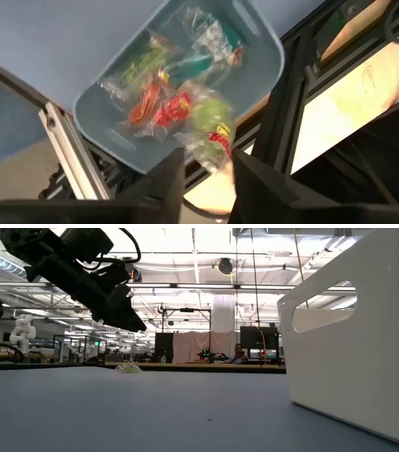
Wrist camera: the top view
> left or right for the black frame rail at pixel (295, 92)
Right.
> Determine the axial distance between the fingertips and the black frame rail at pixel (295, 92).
6.0 cm.
